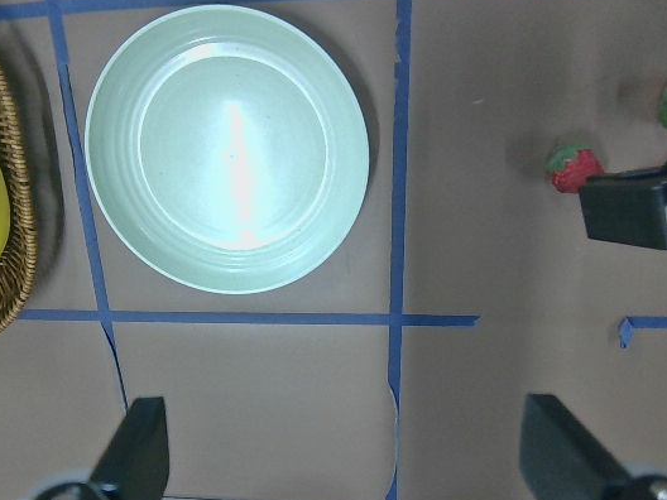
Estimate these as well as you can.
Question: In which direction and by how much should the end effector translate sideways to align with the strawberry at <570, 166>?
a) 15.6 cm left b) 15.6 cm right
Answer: b)

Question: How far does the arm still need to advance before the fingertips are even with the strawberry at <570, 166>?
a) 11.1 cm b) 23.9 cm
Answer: b)

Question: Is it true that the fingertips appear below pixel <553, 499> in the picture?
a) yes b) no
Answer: b)

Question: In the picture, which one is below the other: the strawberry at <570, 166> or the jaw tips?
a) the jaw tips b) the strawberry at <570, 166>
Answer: a)

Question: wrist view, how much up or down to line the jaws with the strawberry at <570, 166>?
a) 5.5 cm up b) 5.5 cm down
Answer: a)

